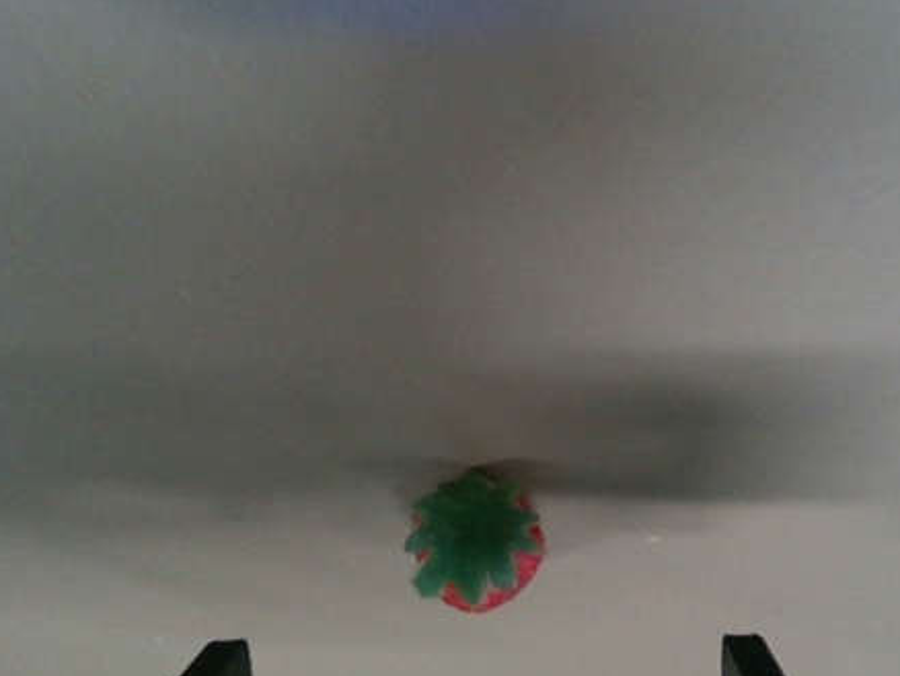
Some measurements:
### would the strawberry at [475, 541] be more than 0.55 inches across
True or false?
true

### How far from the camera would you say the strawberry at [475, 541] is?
The camera is 18.4 centimetres from the strawberry at [475, 541].

